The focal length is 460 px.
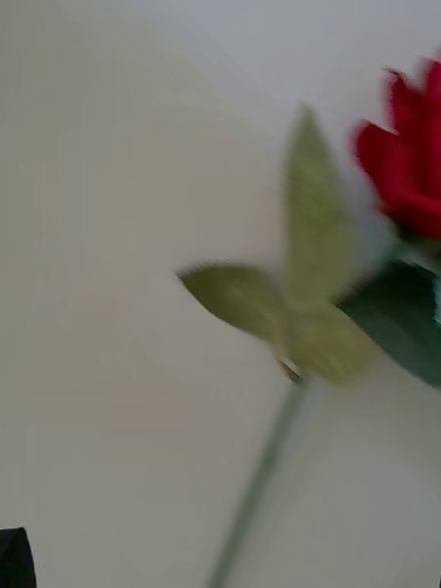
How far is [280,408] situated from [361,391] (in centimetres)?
4.2

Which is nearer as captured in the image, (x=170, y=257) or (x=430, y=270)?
(x=430, y=270)

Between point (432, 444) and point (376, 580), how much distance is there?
0.309 ft

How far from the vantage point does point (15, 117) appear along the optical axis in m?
0.206

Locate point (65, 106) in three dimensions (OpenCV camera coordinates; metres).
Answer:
(-0.066, -0.081, 0.204)

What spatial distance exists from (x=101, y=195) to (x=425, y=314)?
146 mm

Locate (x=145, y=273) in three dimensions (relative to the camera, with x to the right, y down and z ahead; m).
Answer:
(-0.035, -0.009, 0.221)

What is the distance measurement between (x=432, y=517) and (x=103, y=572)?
0.632 ft

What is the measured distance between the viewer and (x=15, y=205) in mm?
216

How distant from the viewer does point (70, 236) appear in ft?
0.715

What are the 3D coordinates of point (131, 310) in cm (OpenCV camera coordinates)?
(-4.3, 0.8, 22.5)

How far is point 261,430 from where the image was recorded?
23.8 centimetres

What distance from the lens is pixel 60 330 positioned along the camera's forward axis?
0.754 ft

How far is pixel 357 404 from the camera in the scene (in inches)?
9.13

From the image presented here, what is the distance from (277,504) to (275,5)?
0.793 feet

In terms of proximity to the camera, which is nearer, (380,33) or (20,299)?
(380,33)

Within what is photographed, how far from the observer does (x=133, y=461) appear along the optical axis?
0.246 meters

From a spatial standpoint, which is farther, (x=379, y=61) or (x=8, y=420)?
(x=8, y=420)

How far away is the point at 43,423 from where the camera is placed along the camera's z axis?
0.244 m

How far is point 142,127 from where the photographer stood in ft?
0.672

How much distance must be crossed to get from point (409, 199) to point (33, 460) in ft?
0.742
